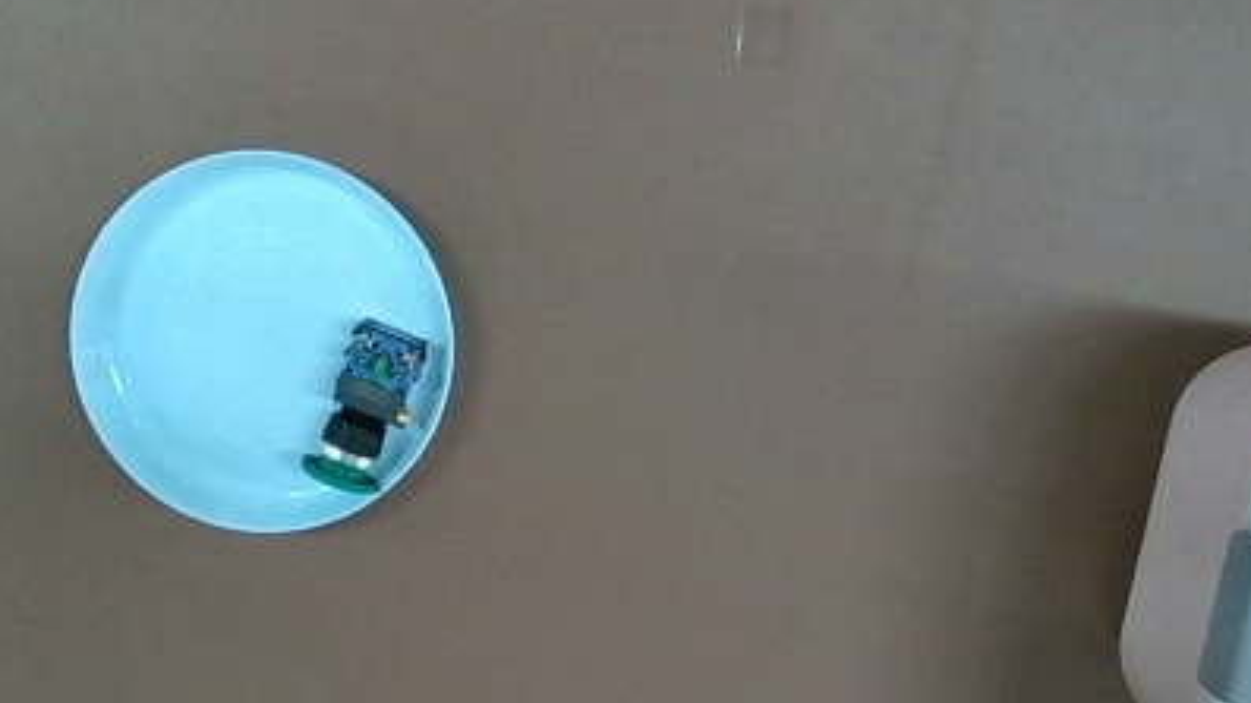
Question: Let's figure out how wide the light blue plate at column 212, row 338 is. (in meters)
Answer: 0.188 meters

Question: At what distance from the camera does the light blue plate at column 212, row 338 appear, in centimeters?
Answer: 59.9 centimeters

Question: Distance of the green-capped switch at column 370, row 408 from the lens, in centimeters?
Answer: 57.5 centimeters

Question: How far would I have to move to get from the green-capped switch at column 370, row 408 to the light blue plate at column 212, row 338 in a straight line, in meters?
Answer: 0.090 meters

